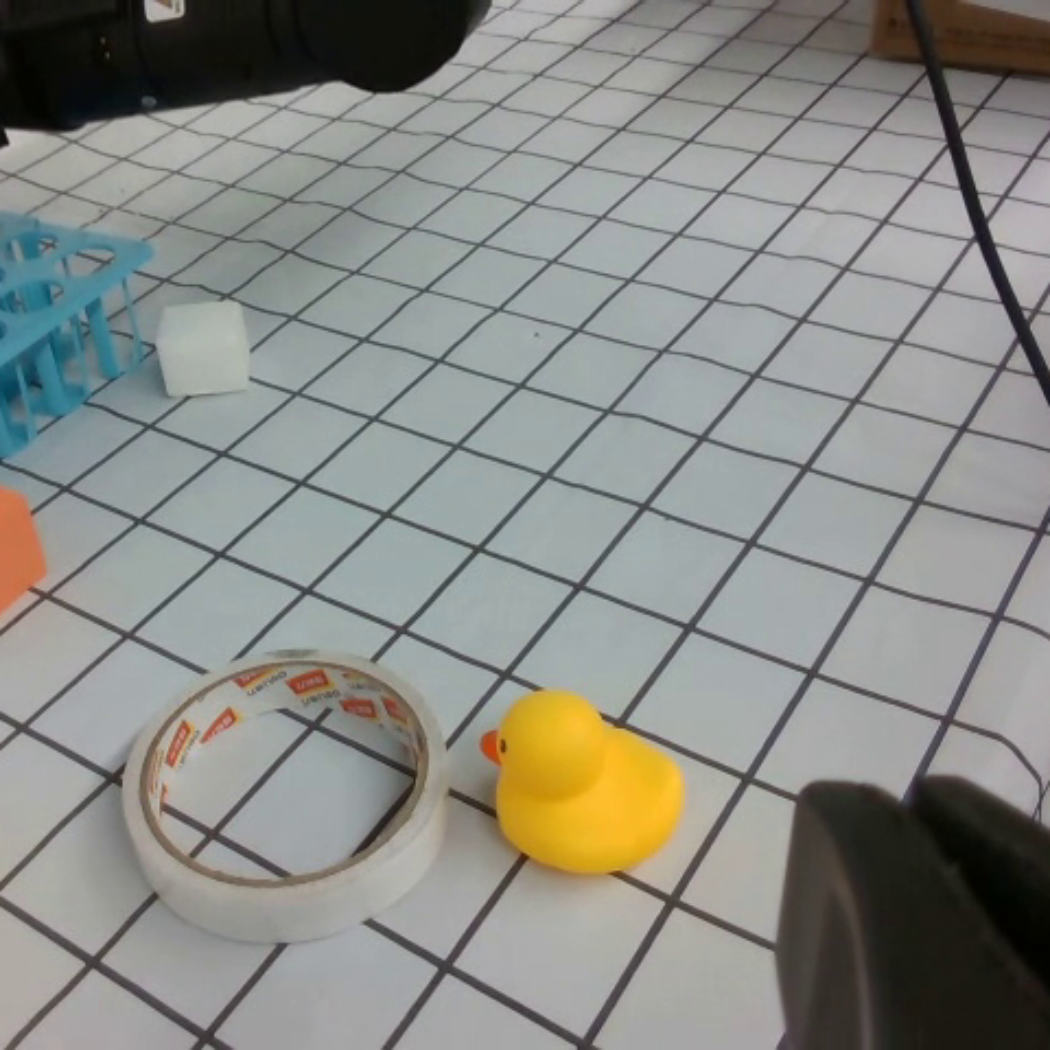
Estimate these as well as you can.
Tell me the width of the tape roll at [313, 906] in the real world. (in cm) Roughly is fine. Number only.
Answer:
9
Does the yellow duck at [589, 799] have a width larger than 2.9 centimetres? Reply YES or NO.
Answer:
YES
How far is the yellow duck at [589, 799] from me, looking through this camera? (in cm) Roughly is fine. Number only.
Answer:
36
